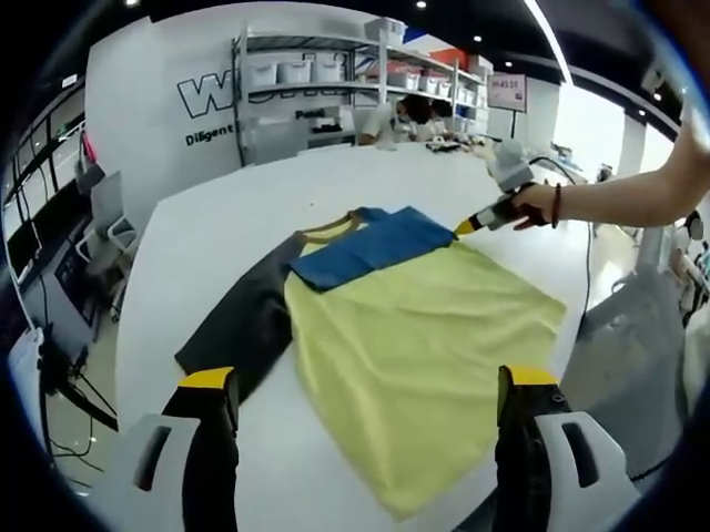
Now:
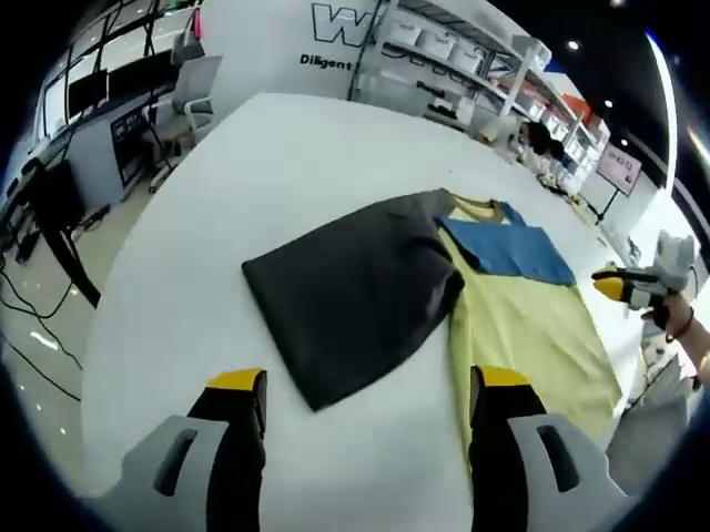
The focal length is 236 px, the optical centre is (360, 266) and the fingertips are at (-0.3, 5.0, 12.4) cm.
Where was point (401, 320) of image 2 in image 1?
[259, 359]
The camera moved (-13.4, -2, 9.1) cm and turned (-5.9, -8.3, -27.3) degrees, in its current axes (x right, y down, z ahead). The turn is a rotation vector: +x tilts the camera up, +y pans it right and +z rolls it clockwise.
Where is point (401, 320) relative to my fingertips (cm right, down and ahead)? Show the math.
In image 1: (259, 359)
Lens distortion: too large to triangulate
Estimated depth ≈ 15.7 cm
Right of the camera = (x - centre x) · depth / focal length = (401 - 360) · 15.7 / 236 = 2.7 cm
Down from the camera = (y - centre y) · depth / focal length = (320 - 266) · 15.7 / 236 = 3.6 cm
From the fingertips = (right, down, depth) - fingertips = (2.7, 3.6, 15.7) - (-0.3, 5.0, 12.4) = (3.0, -1.4, 3.3) cm
Is that point where the fingertips would close? no
